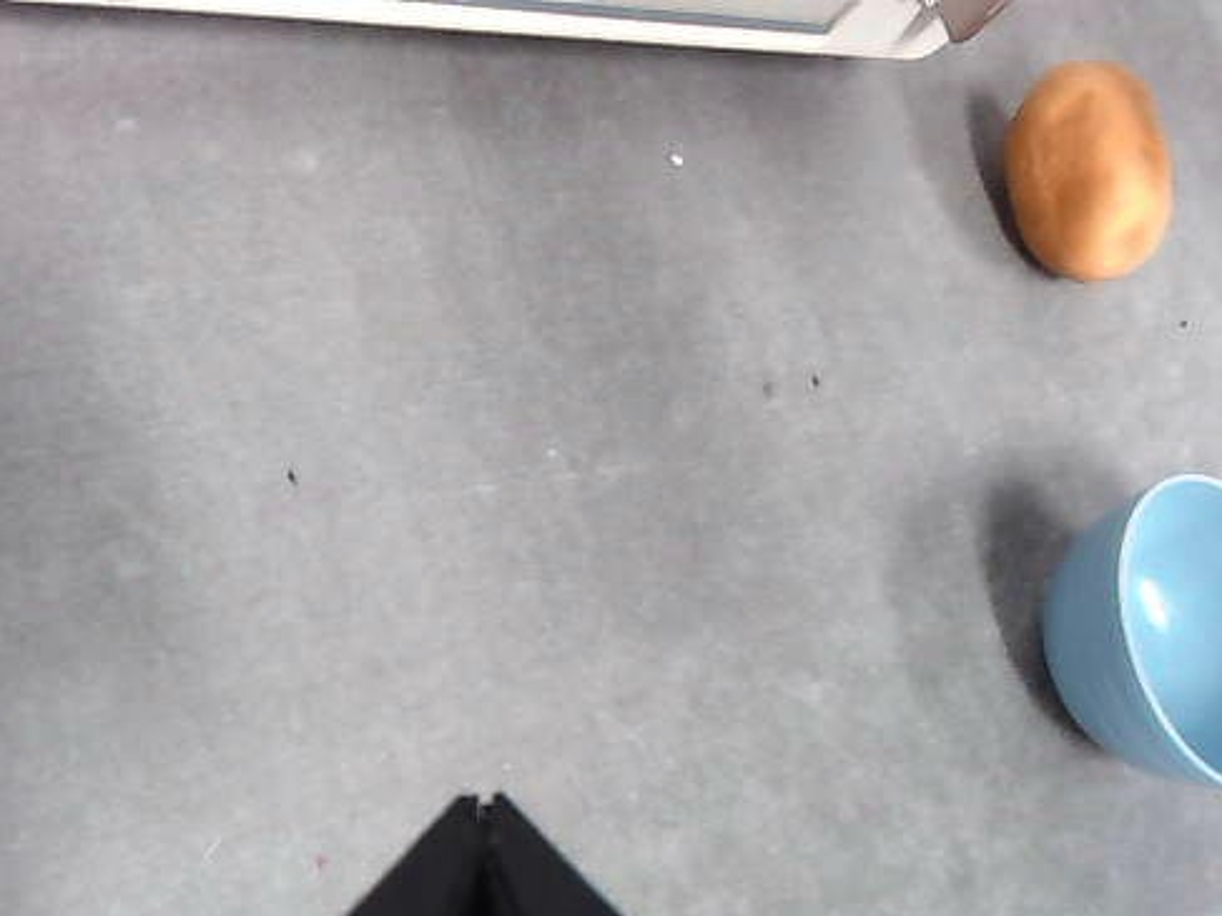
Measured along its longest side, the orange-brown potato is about 92 millimeters.
